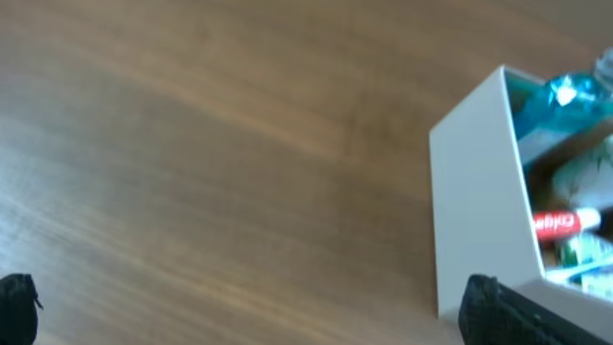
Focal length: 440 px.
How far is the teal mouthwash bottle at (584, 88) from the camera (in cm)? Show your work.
Physical size ~ 4.2 cm
Opposite edges: (575, 72), (602, 119)
Size in the image = sqrt((602 - 575)**2 + (119 - 72)**2) = 54 px
Distance = focal length * physical size / size in the image = 440 * 4.2 / 54 = 34.2 cm
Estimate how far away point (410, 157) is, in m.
0.421
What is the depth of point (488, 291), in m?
0.085
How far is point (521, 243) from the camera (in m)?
0.277
